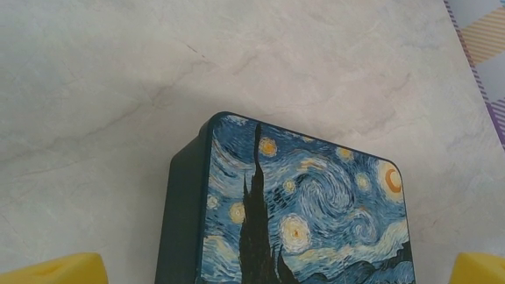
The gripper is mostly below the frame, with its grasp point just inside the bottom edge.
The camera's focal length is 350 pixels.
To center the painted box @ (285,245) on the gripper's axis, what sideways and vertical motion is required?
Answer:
5 mm to the right, 70 mm down
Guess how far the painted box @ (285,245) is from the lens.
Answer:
roughly 200 mm
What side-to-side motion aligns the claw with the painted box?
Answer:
5 mm to the right
